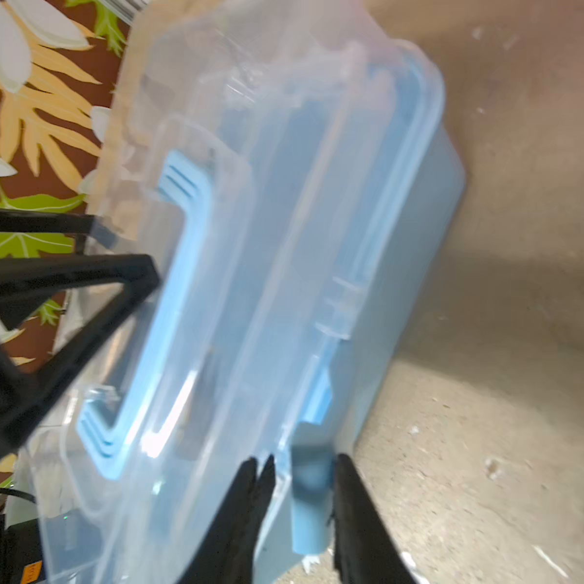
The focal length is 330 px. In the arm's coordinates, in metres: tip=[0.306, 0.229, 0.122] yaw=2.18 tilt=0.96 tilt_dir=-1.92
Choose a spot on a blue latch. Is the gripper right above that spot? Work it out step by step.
Blue latch: pixel (312, 501)
Going straight down, the gripper lands at: (290, 478)
Gap right in the picture ≈ 0.007 m
Gap up in the picture ≈ -0.005 m
Picture right, in the arm's axes = (cos(yaw), sin(yaw)) = (cos(2.18), sin(2.18)) = (-0.572, 0.820)
Picture up, in the arm's axes = (-sin(yaw), cos(yaw)) = (-0.820, -0.572)
Move = gap right × picture right + gap up × picture up = 0.007 × (-0.572, 0.820) + (-0.005) × (-0.820, -0.572) = (0.000, 0.009) m
Target = tip + move = (0.306, 0.229) + (0.000, 0.009) = (0.306, 0.238) m
Length of the move = √(0.000² + 0.009²) = 0.009 m
Lined up (within 0.02 m)? 0.009 < 0.02, so yes
